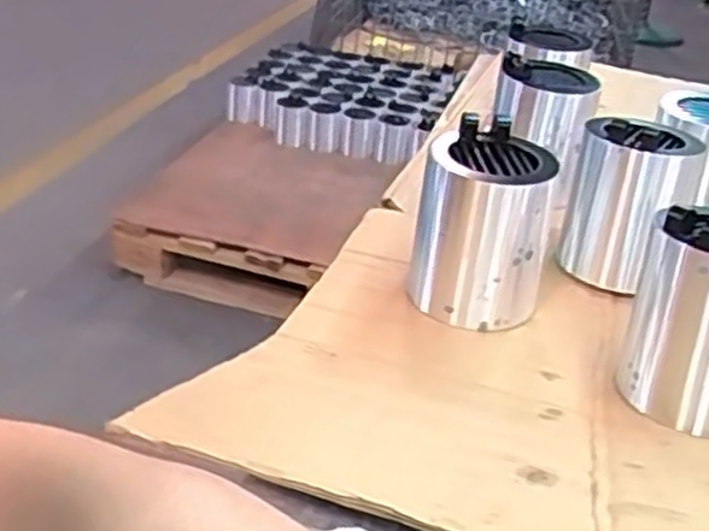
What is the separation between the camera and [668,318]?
490 mm

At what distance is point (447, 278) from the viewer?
576 millimetres

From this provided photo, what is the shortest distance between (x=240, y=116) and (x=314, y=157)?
33.9 centimetres

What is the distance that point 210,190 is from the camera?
2125 mm

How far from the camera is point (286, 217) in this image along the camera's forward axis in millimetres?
1962

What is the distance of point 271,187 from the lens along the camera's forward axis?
214.9cm

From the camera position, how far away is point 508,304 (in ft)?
1.898

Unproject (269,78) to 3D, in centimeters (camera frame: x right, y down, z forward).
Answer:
(-25.8, -56.5, 255.1)

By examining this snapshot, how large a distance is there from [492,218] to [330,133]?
1.856 m

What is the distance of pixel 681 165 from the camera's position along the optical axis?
592 mm

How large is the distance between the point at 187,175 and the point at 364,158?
0.482 metres

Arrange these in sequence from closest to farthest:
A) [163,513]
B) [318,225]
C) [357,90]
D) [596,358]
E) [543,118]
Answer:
[163,513], [596,358], [543,118], [318,225], [357,90]

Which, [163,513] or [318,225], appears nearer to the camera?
[163,513]

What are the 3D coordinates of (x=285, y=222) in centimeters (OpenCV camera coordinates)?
(-15.6, -9.9, 192.4)

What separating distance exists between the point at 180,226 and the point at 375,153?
2.109 feet

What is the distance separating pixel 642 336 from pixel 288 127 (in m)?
1.969

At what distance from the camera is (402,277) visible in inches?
24.90

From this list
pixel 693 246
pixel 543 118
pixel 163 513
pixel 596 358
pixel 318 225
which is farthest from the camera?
pixel 318 225

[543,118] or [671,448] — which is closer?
[671,448]

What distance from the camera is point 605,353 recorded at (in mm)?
565

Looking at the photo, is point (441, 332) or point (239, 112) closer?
point (441, 332)

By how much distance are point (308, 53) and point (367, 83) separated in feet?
0.903

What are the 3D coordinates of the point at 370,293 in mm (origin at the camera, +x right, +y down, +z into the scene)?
(12, 19, 618)
